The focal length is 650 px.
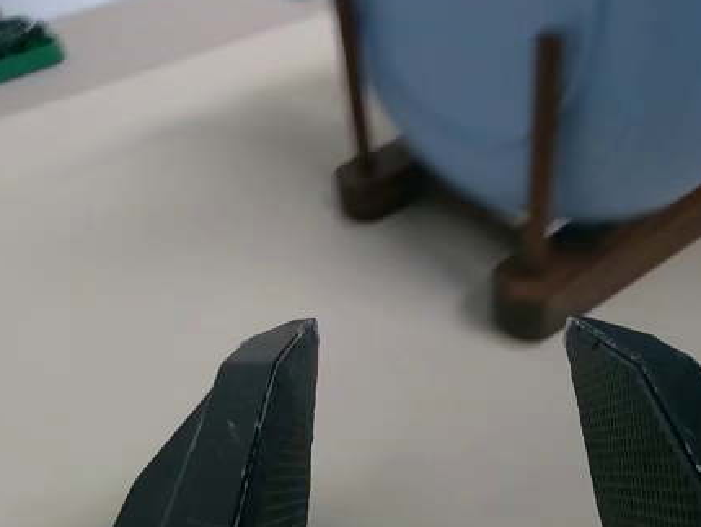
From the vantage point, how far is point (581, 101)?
168 mm

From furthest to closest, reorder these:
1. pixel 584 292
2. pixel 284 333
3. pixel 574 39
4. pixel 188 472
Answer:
pixel 584 292 > pixel 574 39 > pixel 284 333 > pixel 188 472

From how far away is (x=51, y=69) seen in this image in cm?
48.3

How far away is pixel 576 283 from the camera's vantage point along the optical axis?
0.208 metres

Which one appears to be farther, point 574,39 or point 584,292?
point 584,292

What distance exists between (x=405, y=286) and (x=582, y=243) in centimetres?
6.4

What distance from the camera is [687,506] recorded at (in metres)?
0.063

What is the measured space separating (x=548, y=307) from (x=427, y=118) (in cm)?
8.0

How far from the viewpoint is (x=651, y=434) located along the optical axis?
0.070 meters

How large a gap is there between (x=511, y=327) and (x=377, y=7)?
0.120 m

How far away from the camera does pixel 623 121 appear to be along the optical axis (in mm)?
163

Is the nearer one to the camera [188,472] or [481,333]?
[188,472]

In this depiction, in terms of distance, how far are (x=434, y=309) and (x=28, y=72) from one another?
398 mm

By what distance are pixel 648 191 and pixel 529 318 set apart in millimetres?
53

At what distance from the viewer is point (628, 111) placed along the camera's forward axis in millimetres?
161

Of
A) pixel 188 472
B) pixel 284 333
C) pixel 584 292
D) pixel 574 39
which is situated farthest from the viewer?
pixel 584 292

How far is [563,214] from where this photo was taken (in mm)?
202

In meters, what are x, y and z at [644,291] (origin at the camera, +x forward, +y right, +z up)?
(0.217, 0.102, -0.010)

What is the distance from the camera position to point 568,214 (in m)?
0.202

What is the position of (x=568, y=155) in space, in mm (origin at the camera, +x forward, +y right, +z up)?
(181, 62, 31)

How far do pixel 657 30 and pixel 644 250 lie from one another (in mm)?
97

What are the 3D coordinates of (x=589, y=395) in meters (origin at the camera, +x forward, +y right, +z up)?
(0.093, 0.035, -0.020)

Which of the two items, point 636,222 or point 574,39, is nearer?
point 574,39
